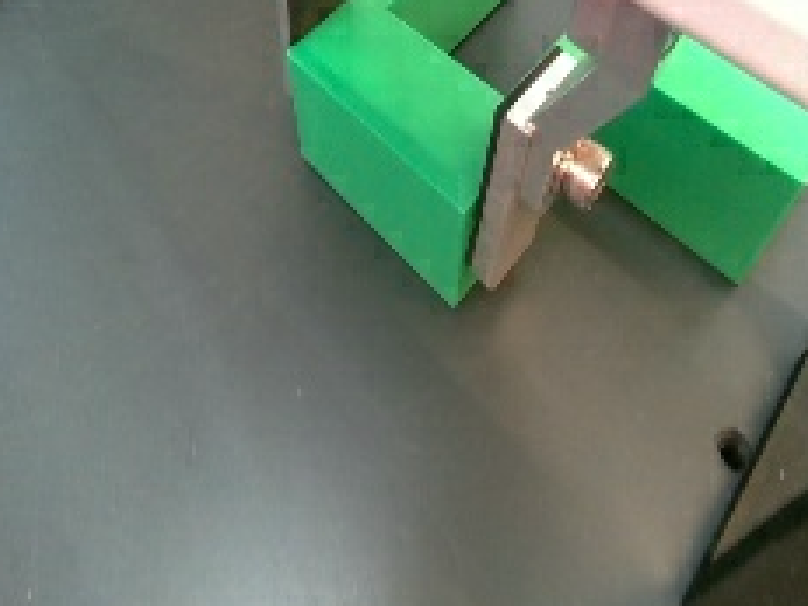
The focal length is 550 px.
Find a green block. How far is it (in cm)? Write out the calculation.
Pixel: (400, 131)
Edge pixels: (291, 53), (481, 82)
Size in the image = sqrt((481 - 291)**2 + (82 - 53)**2) = 192 px
Real size ~ 5.4 cm
Distance from the camera = focal length * real size / size in the image = 550 * 5.4 / 192 = 15.5 cm
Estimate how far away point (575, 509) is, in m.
0.118
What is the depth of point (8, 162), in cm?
17.6
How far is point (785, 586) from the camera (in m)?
0.083
